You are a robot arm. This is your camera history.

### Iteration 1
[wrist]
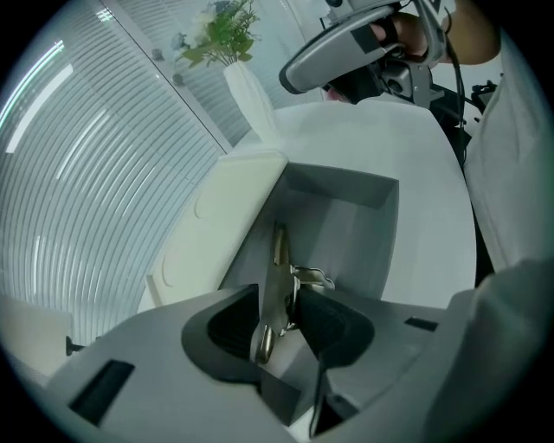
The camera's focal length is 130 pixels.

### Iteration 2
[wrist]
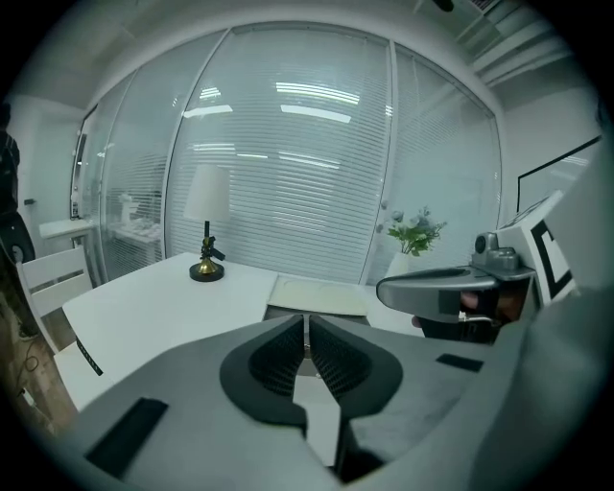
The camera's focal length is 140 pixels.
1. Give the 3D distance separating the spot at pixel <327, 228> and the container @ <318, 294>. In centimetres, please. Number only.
34.4
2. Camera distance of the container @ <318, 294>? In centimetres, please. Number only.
38.1
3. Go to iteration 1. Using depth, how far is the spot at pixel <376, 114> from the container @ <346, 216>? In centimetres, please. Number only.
31.5
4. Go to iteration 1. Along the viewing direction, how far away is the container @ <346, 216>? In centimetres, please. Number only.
15.6
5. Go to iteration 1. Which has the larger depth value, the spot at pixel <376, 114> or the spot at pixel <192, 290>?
spot at pixel <376, 114>
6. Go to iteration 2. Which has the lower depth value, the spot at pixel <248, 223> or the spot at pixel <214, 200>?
spot at pixel <214, 200>
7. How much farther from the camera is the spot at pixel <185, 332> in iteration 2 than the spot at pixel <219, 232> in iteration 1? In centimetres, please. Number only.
10.5
